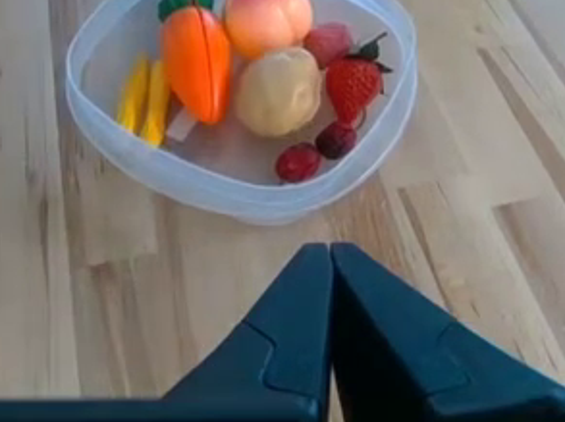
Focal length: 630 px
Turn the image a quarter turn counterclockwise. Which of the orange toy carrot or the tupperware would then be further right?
the tupperware
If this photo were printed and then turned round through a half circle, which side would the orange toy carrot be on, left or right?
right
